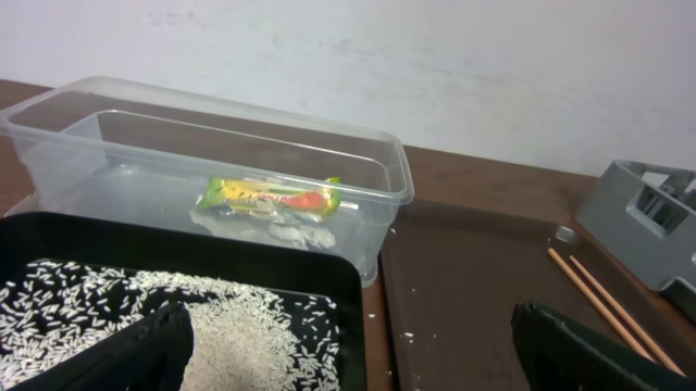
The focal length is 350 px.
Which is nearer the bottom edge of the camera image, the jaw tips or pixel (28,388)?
pixel (28,388)
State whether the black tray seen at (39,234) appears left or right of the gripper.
left
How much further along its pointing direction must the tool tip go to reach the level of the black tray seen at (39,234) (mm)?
157
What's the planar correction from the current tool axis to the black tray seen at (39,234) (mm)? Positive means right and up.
(-239, -72)
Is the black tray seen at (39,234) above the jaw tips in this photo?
yes
